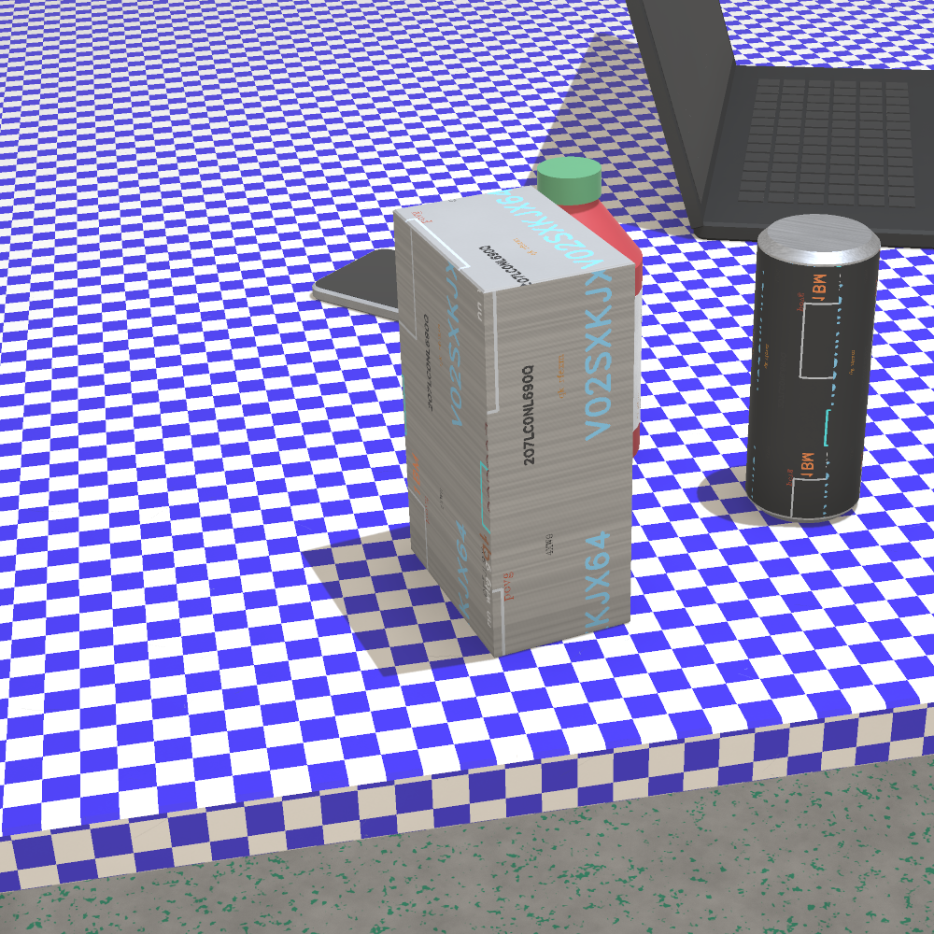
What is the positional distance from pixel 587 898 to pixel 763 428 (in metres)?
1.185

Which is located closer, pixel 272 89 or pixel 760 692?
pixel 760 692

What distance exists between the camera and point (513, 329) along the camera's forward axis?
2.252 ft

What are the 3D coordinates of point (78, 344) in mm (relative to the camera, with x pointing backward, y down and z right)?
(-1040, -70, -221)

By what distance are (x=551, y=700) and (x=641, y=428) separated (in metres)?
0.237

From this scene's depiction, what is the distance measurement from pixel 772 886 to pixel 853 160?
94.8cm

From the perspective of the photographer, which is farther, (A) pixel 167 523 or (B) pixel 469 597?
(A) pixel 167 523

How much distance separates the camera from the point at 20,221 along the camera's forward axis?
47.82 inches

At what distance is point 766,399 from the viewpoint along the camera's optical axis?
819 mm

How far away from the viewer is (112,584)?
0.814 meters

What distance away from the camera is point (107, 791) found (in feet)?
2.250

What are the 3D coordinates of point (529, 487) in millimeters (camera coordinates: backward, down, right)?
(-722, 8, 25)

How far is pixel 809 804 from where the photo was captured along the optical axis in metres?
2.035

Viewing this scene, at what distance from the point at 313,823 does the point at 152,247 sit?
22.30 inches

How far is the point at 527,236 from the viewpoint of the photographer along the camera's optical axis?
72.0 cm

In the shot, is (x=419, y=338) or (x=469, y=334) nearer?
(x=469, y=334)

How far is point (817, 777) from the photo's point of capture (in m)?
2.076
